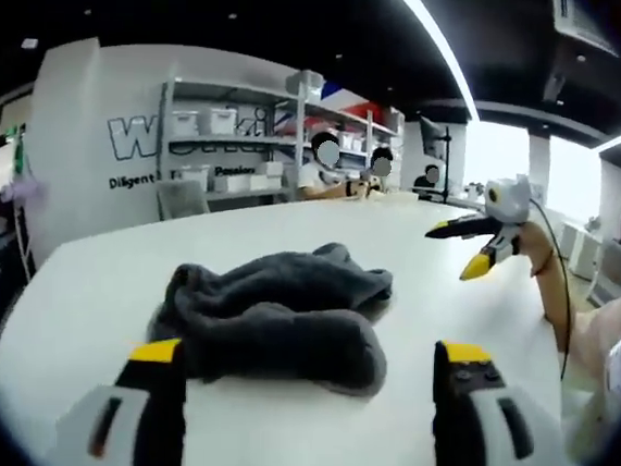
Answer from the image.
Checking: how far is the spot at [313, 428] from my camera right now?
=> 0.14 m or so.
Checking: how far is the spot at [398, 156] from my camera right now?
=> 5.16 m or so.
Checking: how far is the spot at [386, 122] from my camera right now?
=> 4.82 m or so.
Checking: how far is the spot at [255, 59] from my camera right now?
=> 2.44 m or so.
